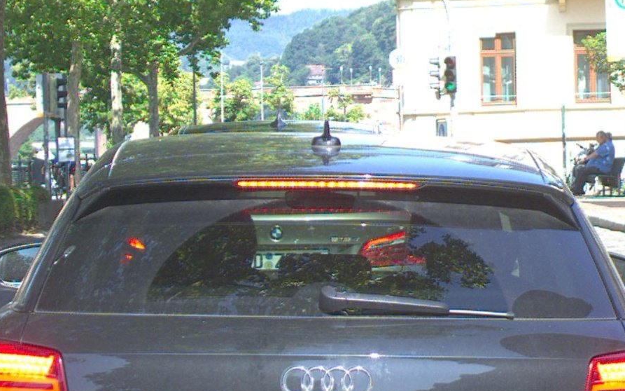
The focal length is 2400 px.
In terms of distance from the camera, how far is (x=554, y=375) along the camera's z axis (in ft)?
16.1

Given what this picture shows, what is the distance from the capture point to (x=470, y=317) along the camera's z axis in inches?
217

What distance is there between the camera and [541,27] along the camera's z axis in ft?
225

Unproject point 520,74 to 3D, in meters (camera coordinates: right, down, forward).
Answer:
(5.99, -3.45, 68.97)

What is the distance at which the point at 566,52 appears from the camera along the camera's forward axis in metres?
68.6

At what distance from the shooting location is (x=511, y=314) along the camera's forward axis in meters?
5.22

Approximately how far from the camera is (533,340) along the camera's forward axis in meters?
5.06

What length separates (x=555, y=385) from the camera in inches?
195

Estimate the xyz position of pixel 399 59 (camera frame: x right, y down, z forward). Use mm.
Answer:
(2515, -3873, 69084)

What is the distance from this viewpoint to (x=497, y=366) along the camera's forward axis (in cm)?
502

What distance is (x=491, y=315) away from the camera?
17.4 ft
